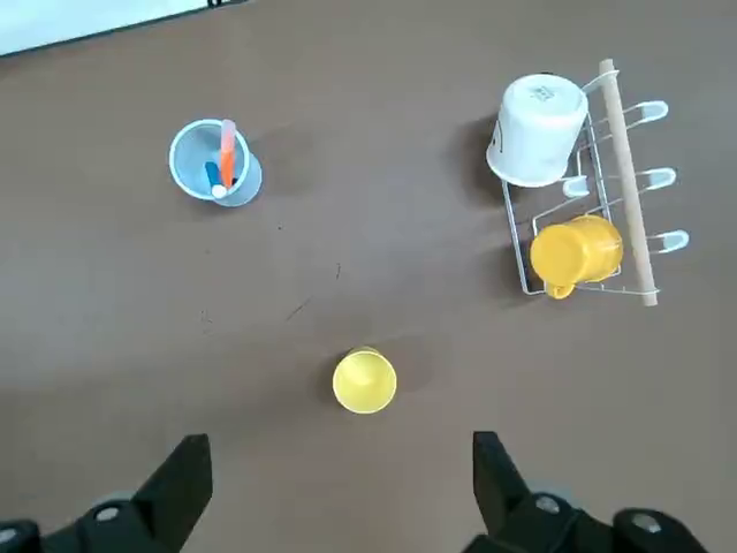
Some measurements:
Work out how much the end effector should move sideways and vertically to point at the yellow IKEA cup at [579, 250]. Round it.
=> right by 22 centimeters and up by 5 centimeters
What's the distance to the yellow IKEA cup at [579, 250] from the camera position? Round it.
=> 45 centimeters
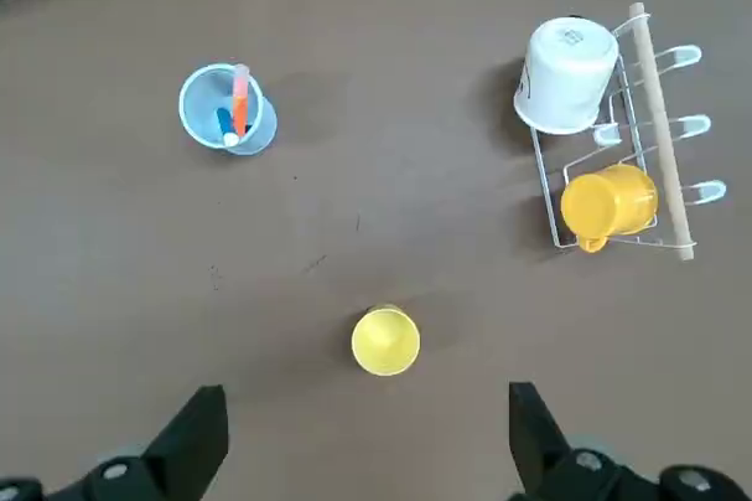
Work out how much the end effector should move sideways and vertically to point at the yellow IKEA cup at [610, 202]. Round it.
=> right by 21 centimeters and up by 3 centimeters
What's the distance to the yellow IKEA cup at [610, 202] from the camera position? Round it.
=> 46 centimeters
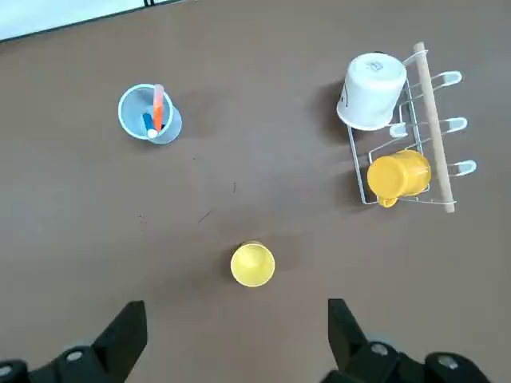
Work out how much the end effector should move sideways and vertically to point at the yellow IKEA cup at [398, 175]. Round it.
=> right by 21 centimeters and up by 5 centimeters
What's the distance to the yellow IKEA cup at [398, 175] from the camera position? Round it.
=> 45 centimeters
